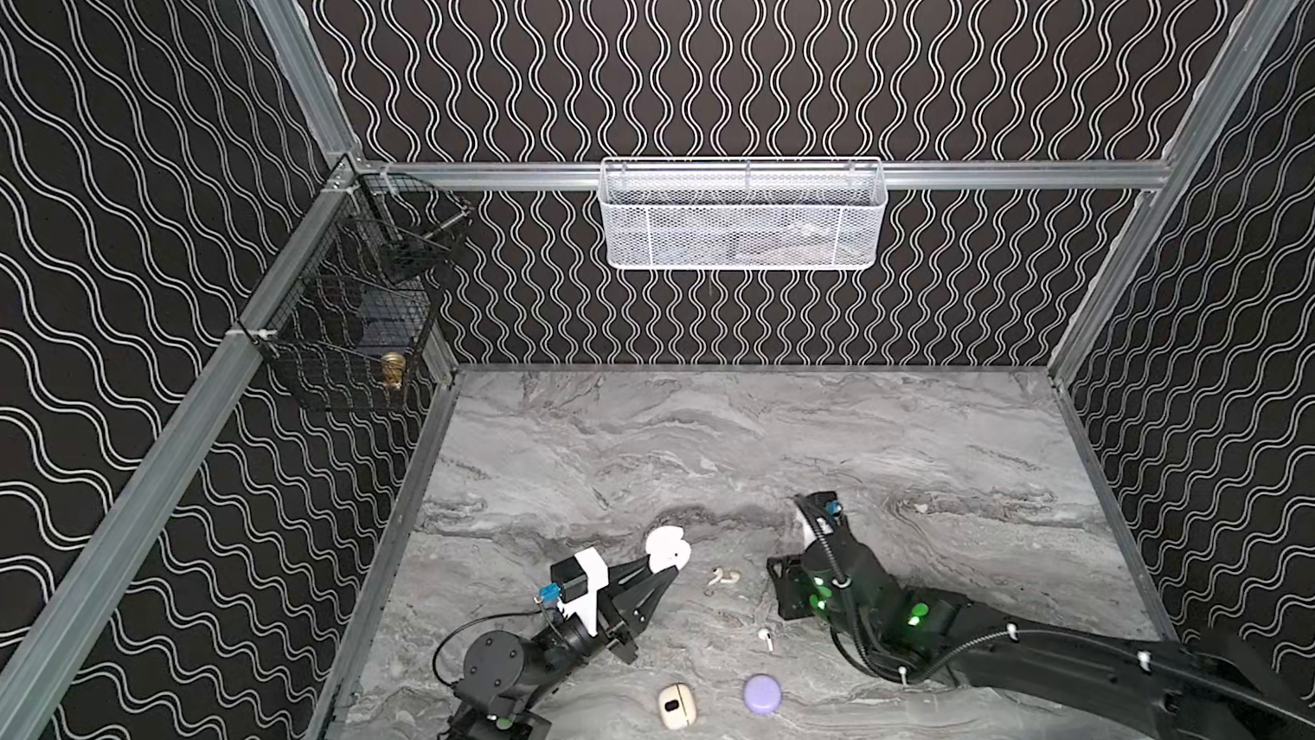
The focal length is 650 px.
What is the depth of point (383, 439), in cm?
106.9
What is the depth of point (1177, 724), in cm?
43.0
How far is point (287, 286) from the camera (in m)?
0.77
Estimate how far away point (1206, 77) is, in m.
0.86
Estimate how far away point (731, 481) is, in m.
1.07
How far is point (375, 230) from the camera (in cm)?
96.7
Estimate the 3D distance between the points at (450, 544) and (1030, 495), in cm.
93.0
